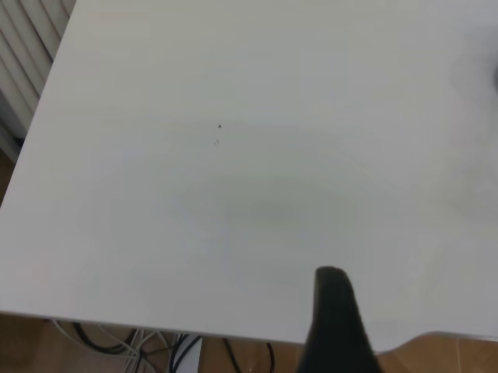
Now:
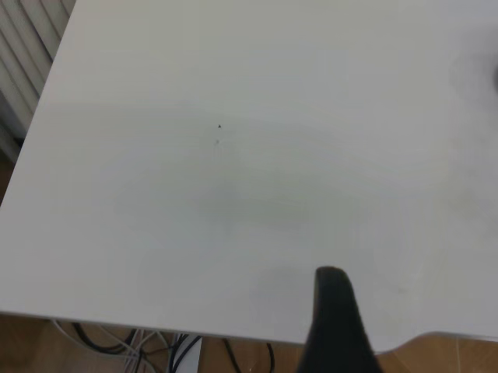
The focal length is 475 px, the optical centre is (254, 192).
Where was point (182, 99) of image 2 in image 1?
[182, 100]
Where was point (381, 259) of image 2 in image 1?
[381, 260]
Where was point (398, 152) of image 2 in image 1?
[398, 152]
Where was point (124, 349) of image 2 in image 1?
[125, 349]
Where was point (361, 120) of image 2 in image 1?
[361, 120]
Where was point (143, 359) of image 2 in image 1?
[143, 359]
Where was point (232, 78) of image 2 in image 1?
[232, 78]
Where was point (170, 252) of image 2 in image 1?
[169, 253]
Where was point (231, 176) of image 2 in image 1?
[231, 177]
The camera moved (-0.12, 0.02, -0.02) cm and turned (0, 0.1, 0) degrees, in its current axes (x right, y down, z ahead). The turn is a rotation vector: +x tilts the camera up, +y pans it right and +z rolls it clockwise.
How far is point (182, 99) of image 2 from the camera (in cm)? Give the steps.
Match in image 1: (182, 100)
Lens distortion: small
Without the rotation = (182, 100) rotated by (0, -0.1, 0) degrees = (181, 100)
Shift in x = 181 - 182 = -1 px, too small to triangulate
Depth by eye ≈ 57.7 cm
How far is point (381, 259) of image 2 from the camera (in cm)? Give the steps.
Match in image 1: (381, 260)
Lens distortion: small
Without the rotation = (381, 260) rotated by (0, -0.1, 0) degrees = (380, 260)
Shift in x = 380 - 381 = -1 px, too small to triangulate
Depth by eye ≈ 47.6 cm
